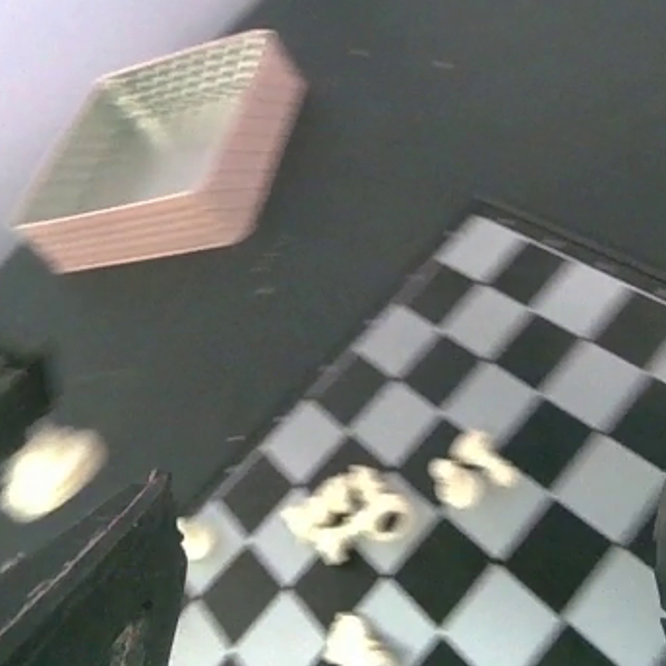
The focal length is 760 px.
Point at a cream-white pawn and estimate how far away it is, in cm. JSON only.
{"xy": [471, 448], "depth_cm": 30.0}
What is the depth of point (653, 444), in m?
0.28
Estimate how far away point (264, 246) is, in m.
0.48
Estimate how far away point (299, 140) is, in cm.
54.4
